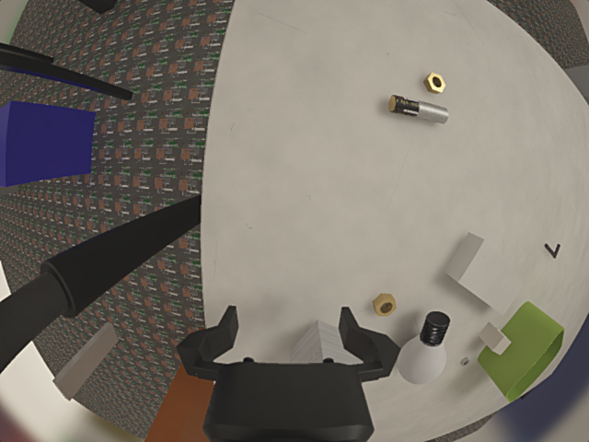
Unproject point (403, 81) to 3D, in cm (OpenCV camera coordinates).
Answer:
(8.9, -11.4, 14.8)

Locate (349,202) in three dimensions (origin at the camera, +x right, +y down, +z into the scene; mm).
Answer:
(42, -15, 172)

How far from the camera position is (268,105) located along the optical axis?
0.154 metres

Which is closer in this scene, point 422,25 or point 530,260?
point 422,25

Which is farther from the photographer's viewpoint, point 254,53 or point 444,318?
point 444,318

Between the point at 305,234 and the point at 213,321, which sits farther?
the point at 213,321

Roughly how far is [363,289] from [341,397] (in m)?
0.136

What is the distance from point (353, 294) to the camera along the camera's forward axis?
0.192m

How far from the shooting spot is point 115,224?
3.692 ft

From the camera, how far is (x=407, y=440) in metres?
0.299

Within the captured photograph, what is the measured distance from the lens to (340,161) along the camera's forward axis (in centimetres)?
16.5

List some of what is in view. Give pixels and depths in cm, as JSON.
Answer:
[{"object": "bin", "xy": [518, 337], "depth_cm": 18.3}, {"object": "nut", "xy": [386, 308], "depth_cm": 19.2}, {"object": "block", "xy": [494, 338], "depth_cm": 18.7}, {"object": "bulb", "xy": [425, 351], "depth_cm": 16.7}, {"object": "battery", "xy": [418, 109], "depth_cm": 14.1}]

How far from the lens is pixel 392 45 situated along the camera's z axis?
0.140 meters

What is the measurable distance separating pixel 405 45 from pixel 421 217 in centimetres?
15.3

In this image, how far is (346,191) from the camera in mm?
170

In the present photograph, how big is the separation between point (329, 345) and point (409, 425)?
365 mm

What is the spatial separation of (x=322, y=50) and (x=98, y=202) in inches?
62.68

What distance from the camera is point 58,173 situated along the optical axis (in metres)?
0.760
